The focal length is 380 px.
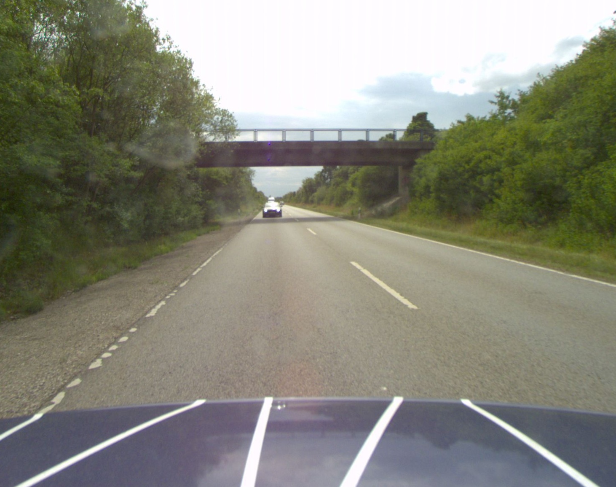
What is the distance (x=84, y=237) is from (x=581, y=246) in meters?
15.2

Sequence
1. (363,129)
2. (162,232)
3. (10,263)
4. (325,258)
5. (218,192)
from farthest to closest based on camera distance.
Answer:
(218,192), (363,129), (162,232), (325,258), (10,263)

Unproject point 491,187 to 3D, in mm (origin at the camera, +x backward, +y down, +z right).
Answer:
(-19206, -2726, 8592)

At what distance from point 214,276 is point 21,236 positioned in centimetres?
450

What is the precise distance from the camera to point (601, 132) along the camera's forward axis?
1540 cm

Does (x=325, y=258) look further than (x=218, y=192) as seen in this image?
No

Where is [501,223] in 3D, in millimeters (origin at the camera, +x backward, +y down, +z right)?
(-17526, -960, 8185)

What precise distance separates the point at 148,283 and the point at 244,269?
2273 mm

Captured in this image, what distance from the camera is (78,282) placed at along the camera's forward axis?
29.2 ft

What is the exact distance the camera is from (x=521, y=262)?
33.9ft

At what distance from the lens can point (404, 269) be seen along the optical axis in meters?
9.30

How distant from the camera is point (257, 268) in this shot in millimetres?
9501

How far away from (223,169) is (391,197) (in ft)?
62.1

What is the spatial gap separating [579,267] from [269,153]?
81.9ft

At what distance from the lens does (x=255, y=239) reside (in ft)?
54.2

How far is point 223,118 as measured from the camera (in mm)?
26989

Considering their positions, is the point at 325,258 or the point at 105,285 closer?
the point at 105,285

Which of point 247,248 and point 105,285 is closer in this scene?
point 105,285

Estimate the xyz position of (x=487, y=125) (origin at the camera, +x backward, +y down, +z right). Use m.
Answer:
(-26.81, -8.13, 11.96)

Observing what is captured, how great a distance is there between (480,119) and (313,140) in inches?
492

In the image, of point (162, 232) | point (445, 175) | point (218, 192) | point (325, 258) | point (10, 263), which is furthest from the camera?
point (218, 192)

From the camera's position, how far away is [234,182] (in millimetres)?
48227

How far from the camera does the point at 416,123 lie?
48.8 metres
